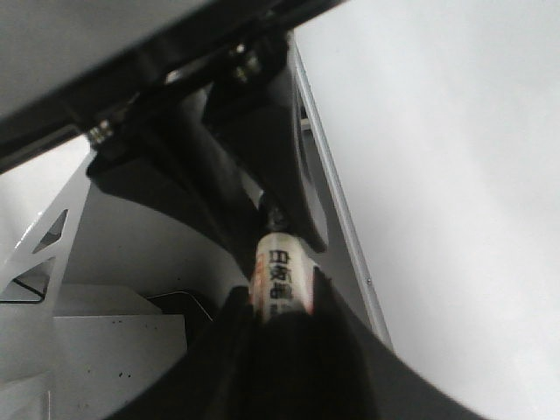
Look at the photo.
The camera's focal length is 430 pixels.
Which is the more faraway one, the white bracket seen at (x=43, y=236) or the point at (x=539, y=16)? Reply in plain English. Farther: the white bracket seen at (x=43, y=236)
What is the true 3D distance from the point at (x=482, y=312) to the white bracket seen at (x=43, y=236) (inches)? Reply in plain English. Roughly 15.5 inches.
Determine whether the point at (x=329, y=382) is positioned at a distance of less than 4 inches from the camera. Yes
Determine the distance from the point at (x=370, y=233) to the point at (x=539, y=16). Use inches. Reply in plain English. About 8.7 inches apart.
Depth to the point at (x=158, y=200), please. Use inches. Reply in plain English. It's about 5.4 inches away.
